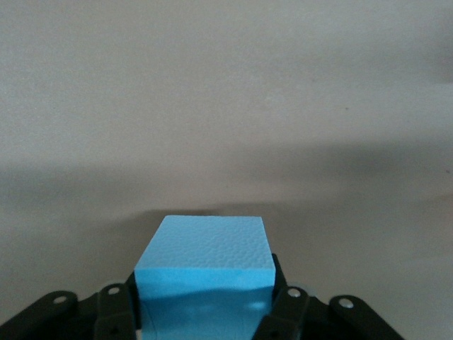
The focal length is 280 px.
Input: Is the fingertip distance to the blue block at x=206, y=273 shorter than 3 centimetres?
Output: no
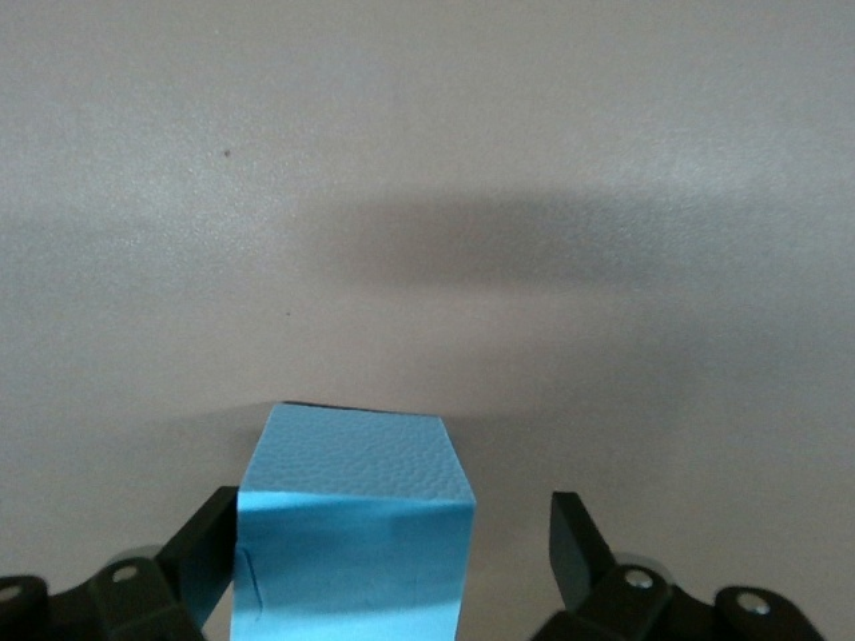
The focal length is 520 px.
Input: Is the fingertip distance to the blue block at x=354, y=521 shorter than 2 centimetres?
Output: no
